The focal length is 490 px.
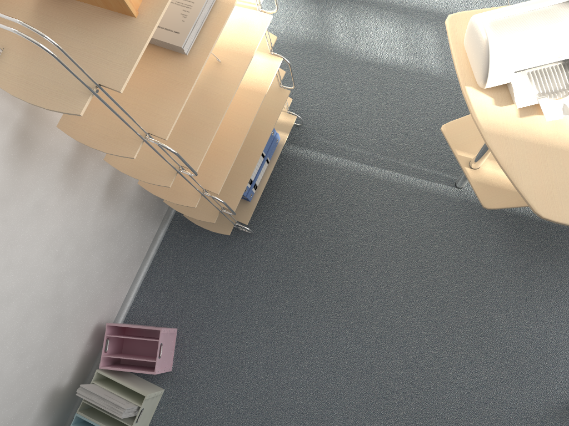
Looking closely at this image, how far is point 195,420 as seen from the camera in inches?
83.6

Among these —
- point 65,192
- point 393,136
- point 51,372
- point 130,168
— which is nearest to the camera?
point 130,168

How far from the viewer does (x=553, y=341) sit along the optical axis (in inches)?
79.5

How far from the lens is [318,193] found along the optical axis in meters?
2.29

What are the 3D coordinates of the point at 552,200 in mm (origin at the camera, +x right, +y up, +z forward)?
(783, 37, 1439)

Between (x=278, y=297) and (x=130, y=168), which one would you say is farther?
(x=278, y=297)

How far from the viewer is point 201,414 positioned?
83.7 inches

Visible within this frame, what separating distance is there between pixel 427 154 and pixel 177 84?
4.56ft

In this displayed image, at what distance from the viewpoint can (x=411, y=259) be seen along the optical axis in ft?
7.11

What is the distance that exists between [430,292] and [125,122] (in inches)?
60.0

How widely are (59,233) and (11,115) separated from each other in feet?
1.60

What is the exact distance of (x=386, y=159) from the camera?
229 cm

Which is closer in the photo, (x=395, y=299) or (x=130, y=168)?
(x=130, y=168)

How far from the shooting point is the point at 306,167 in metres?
2.33

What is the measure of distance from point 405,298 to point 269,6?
1.62 metres

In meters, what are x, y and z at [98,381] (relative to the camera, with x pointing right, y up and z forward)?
(-0.77, -0.71, 2.05)

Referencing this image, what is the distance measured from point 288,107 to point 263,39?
0.48m

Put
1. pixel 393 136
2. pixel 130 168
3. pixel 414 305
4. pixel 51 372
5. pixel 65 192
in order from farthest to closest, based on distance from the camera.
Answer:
pixel 393 136
pixel 414 305
pixel 51 372
pixel 65 192
pixel 130 168

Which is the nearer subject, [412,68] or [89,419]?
[89,419]

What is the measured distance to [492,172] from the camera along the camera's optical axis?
1.93m

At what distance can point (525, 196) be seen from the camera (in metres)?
1.45

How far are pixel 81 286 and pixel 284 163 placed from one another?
1042 mm

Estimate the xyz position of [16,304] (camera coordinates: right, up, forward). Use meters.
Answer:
(-0.85, -0.29, 1.56)
